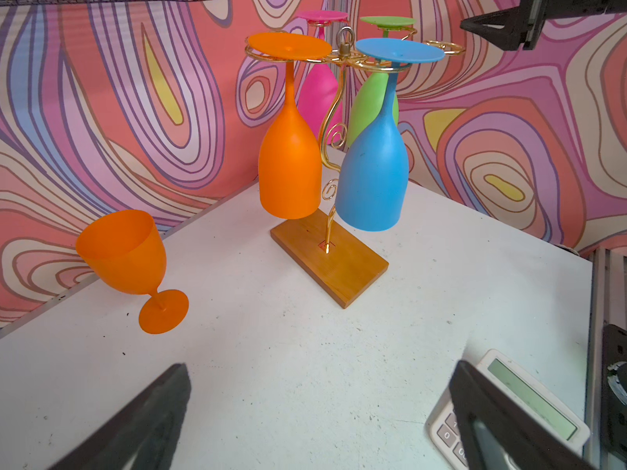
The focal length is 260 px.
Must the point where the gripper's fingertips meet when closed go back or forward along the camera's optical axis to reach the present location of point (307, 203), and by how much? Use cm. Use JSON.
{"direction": "forward", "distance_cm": 23.0}

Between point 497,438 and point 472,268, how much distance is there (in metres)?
0.507

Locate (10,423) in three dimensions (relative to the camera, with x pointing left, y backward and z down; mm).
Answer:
(378, -335, 219)

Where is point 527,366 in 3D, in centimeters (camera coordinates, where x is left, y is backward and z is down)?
(-31.8, -39.0, 18.3)

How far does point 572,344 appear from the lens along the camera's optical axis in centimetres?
41.4

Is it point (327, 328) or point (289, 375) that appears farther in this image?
point (327, 328)

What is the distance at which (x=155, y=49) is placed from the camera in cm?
43.5

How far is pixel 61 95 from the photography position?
0.375m

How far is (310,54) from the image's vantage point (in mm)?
224

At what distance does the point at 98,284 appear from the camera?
47.2 cm

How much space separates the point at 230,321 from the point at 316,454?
0.693ft

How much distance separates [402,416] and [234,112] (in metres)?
0.619

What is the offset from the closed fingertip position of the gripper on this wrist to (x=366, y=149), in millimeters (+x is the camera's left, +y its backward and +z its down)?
(-55, -174, -132)

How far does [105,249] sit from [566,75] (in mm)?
780

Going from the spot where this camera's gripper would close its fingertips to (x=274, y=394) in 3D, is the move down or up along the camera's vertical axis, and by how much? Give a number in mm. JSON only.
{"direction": "down", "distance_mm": 153}

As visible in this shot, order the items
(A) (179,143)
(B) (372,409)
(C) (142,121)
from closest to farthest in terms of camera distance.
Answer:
1. (B) (372,409)
2. (C) (142,121)
3. (A) (179,143)

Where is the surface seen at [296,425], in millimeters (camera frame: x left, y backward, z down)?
(22, -337, 226)

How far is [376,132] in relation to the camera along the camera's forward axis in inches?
10.37

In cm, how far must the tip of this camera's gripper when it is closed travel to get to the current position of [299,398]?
30.6

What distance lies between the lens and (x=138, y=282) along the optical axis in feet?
1.103

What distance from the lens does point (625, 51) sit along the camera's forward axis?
0.404 metres

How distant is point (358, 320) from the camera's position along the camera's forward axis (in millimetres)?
434

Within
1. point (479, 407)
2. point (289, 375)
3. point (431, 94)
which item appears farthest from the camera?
point (431, 94)

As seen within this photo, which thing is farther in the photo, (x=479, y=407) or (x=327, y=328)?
(x=327, y=328)

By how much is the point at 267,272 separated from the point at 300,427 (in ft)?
0.779

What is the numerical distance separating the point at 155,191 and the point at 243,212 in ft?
0.583

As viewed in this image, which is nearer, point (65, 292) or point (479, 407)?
point (479, 407)
